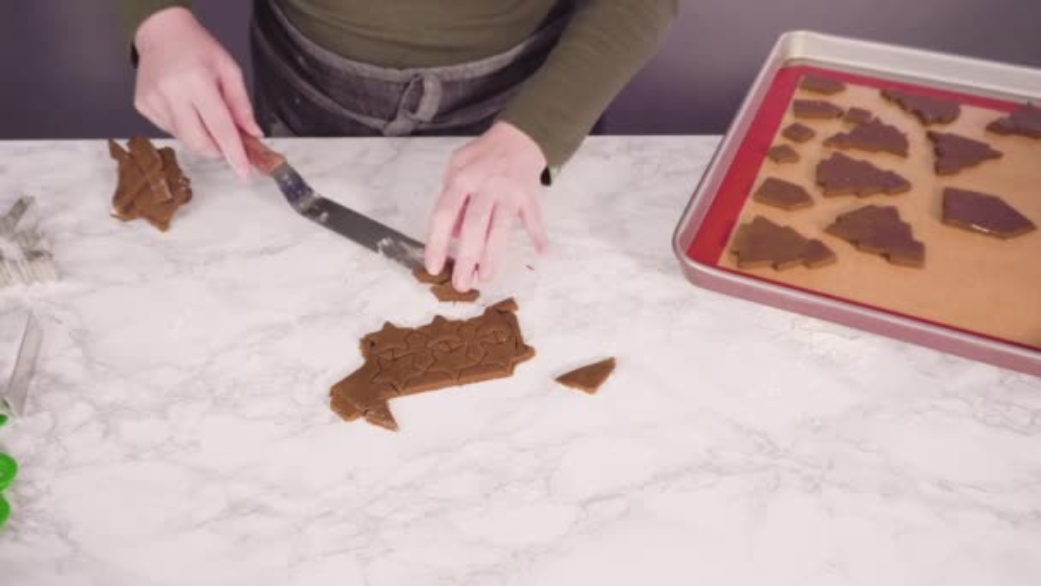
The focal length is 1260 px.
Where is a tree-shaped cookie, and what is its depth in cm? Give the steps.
Location: (880, 233)
Endpoints: (836, 218), (923, 252)
Apparent size = sqrt((923 - 836)^2 + (252 - 218)^2) = 93 px
Physical size: about 8.5 cm
Distance from the camera = focal length * physical size / apparent size = 1260 * 8.5 / 93 = 115.2 cm
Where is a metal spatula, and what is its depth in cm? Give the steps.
Location: (333, 209)
Endpoints: (242, 139), (420, 266)
Apparent size = sqrt((420 - 242)^2 + (266 - 139)^2) = 219 px
Physical size: about 20.1 cm
Distance from the camera = focal length * physical size / apparent size = 1260 * 20.1 / 219 = 115.6 cm
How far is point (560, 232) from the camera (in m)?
1.188
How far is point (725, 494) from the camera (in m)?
0.967
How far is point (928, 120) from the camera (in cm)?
127.0
